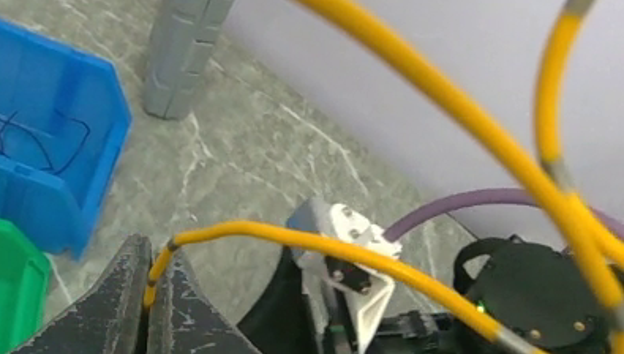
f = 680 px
Along the camera's viewing axis, the spot at <259, 7> is 0.877 meters out.
The distance from the spot at <130, 283> to the spot at <394, 29> is 0.739 meters.
Seen from the camera, the spot at <130, 283> lies at a depth of 0.108 meters.
The distance between the lens and the spot at <73, 272> is 0.575 meters.
